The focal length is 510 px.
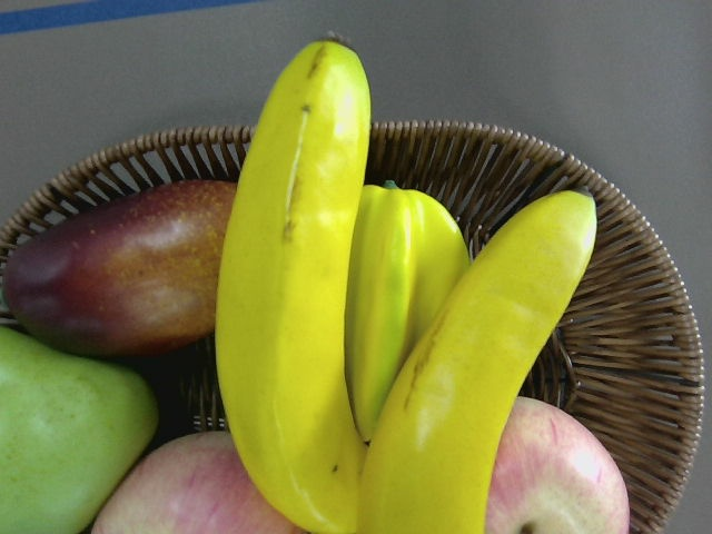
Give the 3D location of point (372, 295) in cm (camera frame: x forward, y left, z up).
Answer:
(17.2, -0.5, -1.0)

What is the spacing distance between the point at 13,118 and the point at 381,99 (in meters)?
0.175

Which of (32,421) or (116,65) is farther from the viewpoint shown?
(116,65)

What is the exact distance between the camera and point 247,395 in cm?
15.7

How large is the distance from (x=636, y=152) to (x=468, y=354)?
15.5cm

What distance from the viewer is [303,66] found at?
17.0 cm

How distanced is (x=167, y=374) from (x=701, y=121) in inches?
10.91

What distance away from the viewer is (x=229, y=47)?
240mm

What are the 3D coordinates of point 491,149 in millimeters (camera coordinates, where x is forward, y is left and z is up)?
(206, -54, 46)

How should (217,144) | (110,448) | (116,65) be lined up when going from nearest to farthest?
(110,448) → (217,144) → (116,65)

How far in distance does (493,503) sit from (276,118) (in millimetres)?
145

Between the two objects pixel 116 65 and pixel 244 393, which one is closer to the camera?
pixel 244 393

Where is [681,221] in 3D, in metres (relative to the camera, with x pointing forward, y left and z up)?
(0.248, -0.158, 0.021)

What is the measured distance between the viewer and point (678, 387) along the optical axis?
211mm

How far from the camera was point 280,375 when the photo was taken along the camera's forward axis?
0.154 meters

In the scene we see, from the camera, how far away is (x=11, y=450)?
0.171 m

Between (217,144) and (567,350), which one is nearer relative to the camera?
(217,144)

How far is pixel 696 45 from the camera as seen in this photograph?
0.793 feet

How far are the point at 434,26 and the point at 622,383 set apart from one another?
18.4cm

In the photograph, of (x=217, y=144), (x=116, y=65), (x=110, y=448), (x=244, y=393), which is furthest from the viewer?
(x=116, y=65)

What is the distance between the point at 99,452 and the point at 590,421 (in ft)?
0.681

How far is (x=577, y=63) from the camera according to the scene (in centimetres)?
24.2

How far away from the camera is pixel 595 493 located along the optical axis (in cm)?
17.2
